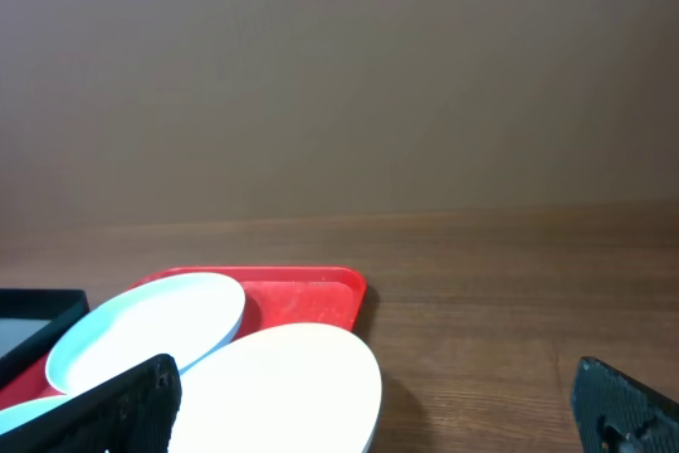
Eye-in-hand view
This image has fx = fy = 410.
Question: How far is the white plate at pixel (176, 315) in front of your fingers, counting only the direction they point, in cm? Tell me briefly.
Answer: About 28.6 cm, forward only.

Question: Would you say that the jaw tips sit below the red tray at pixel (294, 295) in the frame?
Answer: Yes.

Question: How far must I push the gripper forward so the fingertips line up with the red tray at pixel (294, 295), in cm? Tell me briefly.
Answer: Around 30.7 cm to go.

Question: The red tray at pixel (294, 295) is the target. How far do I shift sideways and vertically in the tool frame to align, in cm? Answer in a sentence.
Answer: Aligning the claw with the red tray at pixel (294, 295) in the end effector's frame takes 9.2 cm to the left and 18.7 cm down.

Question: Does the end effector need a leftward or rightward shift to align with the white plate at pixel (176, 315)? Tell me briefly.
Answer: The white plate at pixel (176, 315)? left.

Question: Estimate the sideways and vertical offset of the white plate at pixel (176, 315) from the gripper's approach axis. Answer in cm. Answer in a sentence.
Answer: You'd move 21.8 cm to the left and 20.0 cm down.

